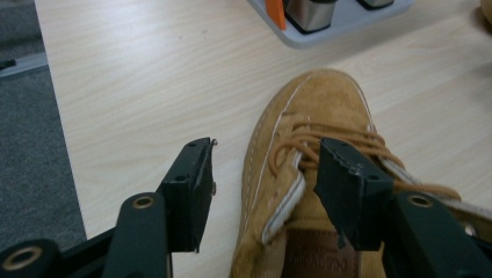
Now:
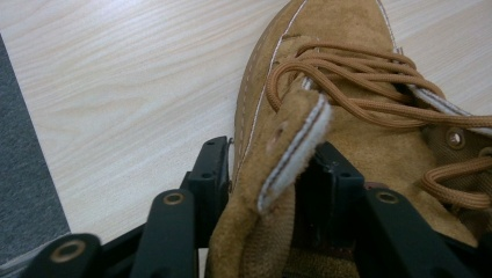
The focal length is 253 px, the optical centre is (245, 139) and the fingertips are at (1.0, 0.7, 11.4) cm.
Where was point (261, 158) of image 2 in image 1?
[264, 211]
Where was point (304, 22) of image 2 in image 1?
[299, 103]
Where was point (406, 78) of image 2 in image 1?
[376, 151]
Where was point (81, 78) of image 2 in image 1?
[116, 137]
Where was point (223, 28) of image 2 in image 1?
[234, 99]
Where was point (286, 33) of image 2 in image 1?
[284, 110]
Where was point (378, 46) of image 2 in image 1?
[356, 123]
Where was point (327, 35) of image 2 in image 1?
[316, 114]
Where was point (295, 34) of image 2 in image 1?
[291, 111]
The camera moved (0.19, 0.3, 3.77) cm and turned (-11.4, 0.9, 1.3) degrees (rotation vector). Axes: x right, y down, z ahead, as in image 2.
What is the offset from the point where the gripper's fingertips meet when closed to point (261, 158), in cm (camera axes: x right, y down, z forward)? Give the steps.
In image 1: (264, 211)
Lens distortion: small
With the camera's turn undone = (264, 211) rotated by (11.4, -0.9, -1.3) degrees = (260, 158)
Disparity in x = 260 − 261 = -1 px, too small to triangulate
Estimated depth ≈ 7.0 cm
Right of the camera = (x − centre x) × depth / focal length = (261 − 245) × 7.0 / 253 = 0.4 cm
Down from the camera = (y − centre y) × depth / focal length = (158 − 139) × 7.0 / 253 = 0.5 cm
Offset = (right, down, depth) − fingertips = (0.4, 0.5, 7.0) − (1.0, 0.7, 11.4) = (-0.6, -0.2, -4.4) cm
Between the fingers? maybe
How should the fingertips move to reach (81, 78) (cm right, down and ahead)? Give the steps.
In image 1: (116, 137)
Lens distortion: small
With the camera's turn undone = (116, 137) rotated by (11.4, -0.9, -1.3) degrees = (108, 89)
Disparity in x = 108 − 81 = 27 px
Pixels from centre = 108 − 245 = -137 px
Depth = (focal length × move right − pixels from centre × move ahead) / disparity = (253 × 0.19 − (-137) × 3.77) / 27 = (48.07 − (-516.49)) / 27 = 564.56 / 27 = 20.9 cm
Right of the camera ≈ -13.7 cm
Down from the camera ≈ -5.1 cm
Offset = (right, down, depth) − fingertips = (-13.7, -5.1, 20.9) − (1.0, 0.7, 11.4) = (-14.7, -5.8, 9.5) cm
Between the fingers? no
